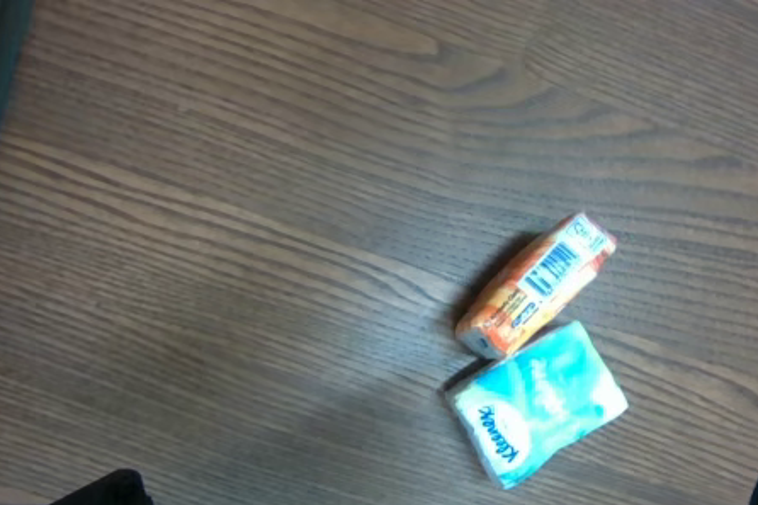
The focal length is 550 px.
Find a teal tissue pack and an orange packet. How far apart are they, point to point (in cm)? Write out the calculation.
Teal tissue pack: pixel (543, 397), depth ≈ 26.3 cm
Orange packet: pixel (549, 271), depth ≈ 24.7 cm
Offset across the image ≈ 5.9 cm
Depth offset = 26.3 - 24.7 = 1.6 cm
Distance = √(offset across the image² + depth offset²) = √(5.9² + 1.6²) = 6.1 cm
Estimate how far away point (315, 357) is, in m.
0.281
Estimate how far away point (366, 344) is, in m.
0.284
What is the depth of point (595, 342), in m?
0.300
